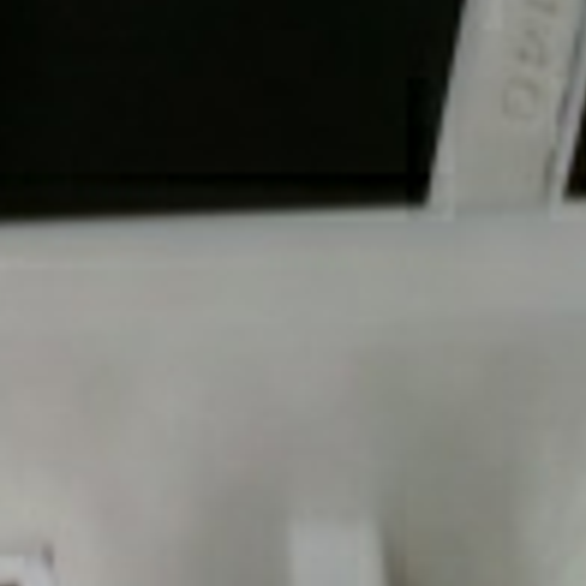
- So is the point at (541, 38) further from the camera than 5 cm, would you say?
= yes
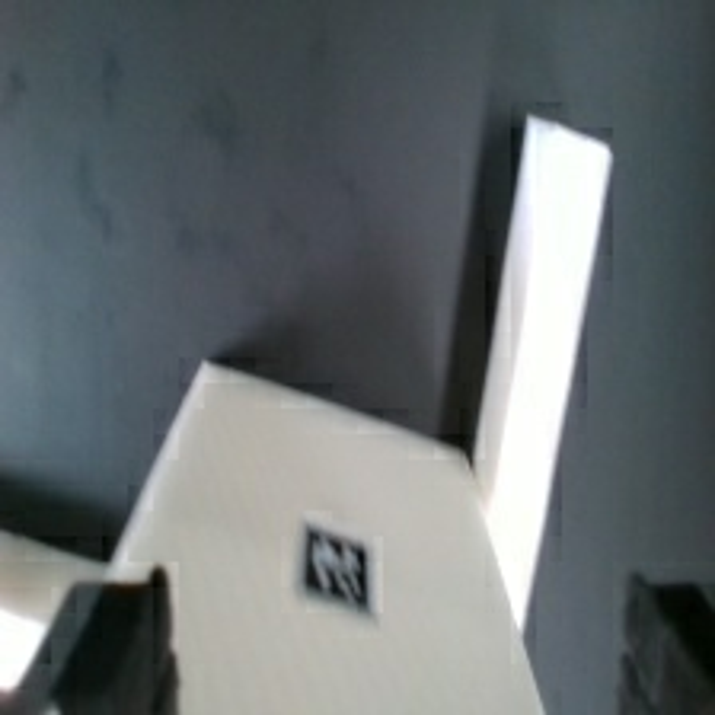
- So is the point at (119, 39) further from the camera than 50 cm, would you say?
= no
